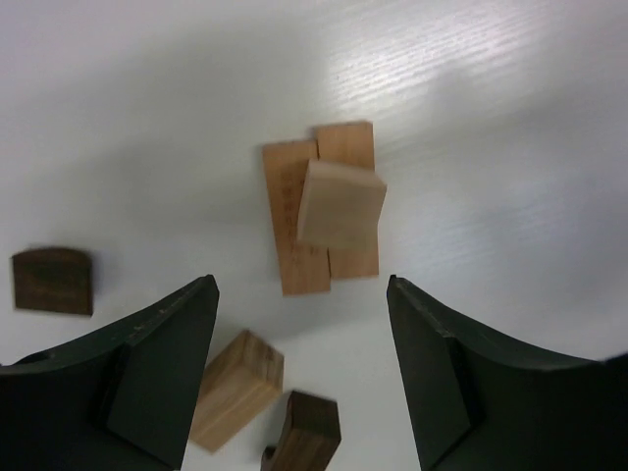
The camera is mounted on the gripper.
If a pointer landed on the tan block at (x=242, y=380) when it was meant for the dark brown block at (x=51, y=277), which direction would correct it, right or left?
left
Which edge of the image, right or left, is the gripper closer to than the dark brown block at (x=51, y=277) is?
right
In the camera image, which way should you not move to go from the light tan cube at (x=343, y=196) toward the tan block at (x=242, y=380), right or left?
right
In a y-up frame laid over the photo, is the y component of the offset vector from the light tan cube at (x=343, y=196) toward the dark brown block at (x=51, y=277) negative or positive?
negative
